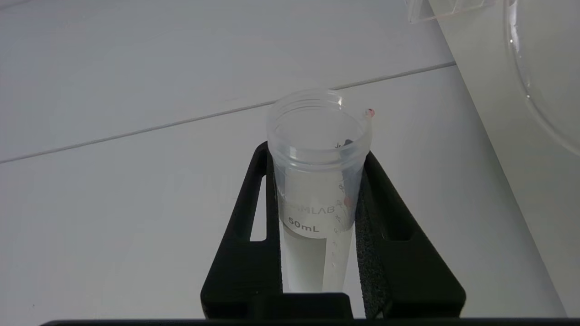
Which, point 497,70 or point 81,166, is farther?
point 81,166

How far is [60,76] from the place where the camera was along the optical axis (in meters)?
0.50

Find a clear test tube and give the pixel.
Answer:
(318, 181)

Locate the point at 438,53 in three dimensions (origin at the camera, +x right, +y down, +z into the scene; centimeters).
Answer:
(19.0, -14.1, 37.5)

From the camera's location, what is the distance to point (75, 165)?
1.415 feet

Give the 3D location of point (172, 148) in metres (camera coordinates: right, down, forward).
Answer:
(-0.163, -0.020, 0.405)

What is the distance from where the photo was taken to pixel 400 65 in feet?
1.25

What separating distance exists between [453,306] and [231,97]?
39.1cm

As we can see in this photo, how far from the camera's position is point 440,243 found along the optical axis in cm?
30.4

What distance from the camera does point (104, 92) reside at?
46.5cm

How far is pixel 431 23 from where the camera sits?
0.39 metres

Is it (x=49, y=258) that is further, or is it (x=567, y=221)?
(x=49, y=258)

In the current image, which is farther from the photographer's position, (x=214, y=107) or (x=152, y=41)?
(x=152, y=41)

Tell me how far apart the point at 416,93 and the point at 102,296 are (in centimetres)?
45.6

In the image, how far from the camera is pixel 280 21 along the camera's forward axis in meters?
0.44

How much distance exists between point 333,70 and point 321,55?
0.03 m

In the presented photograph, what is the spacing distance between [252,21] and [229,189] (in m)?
0.27

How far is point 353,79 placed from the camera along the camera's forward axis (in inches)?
15.20
